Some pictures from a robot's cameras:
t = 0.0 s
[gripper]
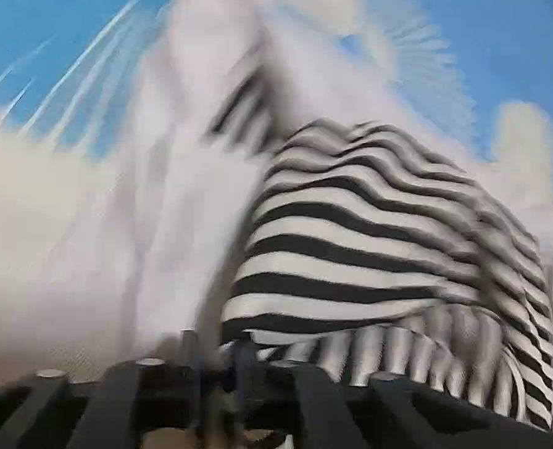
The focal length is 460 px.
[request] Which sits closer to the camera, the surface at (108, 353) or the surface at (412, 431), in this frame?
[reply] The surface at (412, 431)
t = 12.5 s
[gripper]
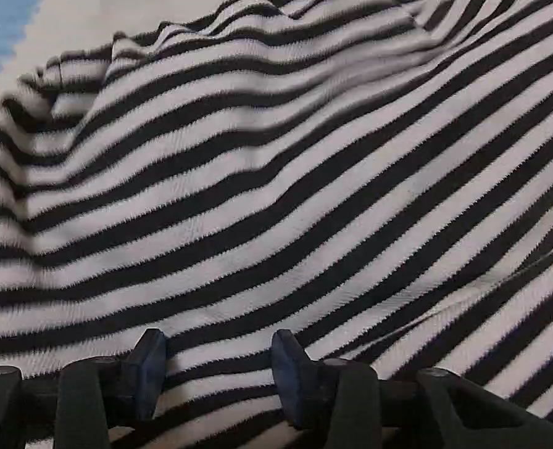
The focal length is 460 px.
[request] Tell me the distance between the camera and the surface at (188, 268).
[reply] ~160 mm
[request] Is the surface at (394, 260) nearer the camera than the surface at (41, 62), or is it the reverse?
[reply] The surface at (394, 260)
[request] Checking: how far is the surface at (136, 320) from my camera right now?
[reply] ~149 mm
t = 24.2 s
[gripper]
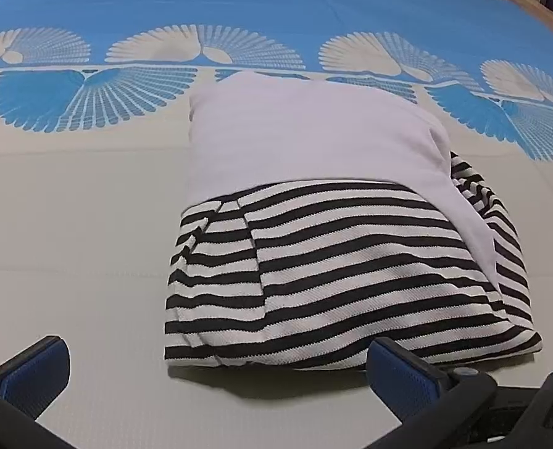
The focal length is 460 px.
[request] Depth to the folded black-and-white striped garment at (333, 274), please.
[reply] ~281 mm
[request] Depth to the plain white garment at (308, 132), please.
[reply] ~356 mm
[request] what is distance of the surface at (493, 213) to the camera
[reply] ~386 mm
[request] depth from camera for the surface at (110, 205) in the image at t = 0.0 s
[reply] ~190 mm
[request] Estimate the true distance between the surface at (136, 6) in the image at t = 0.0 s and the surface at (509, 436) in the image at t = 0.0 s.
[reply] ~251 mm
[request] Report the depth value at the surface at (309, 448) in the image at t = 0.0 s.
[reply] ~69 mm
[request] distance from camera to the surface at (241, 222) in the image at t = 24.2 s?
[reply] ~300 mm
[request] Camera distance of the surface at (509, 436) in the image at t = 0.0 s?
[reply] ~66 mm
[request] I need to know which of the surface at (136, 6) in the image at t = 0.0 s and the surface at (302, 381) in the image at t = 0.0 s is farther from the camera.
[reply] The surface at (136, 6) in the image at t = 0.0 s
